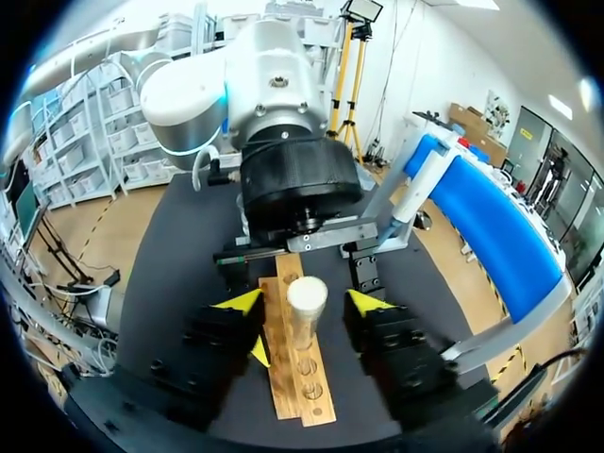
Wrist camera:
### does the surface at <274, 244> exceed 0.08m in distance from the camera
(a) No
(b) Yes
b

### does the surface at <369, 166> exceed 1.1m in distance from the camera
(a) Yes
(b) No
a

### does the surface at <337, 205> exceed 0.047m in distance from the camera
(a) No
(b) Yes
b

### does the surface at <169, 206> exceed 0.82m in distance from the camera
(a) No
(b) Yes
a

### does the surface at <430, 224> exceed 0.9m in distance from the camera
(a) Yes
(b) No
a

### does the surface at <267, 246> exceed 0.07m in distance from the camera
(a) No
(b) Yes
b

